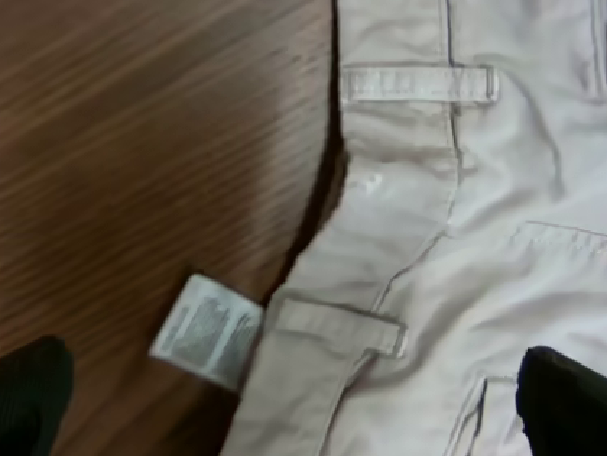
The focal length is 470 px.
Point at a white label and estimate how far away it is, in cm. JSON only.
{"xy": [207, 329], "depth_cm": 19.2}
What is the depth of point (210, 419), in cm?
19.9
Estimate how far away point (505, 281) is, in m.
0.201
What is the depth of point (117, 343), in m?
0.190
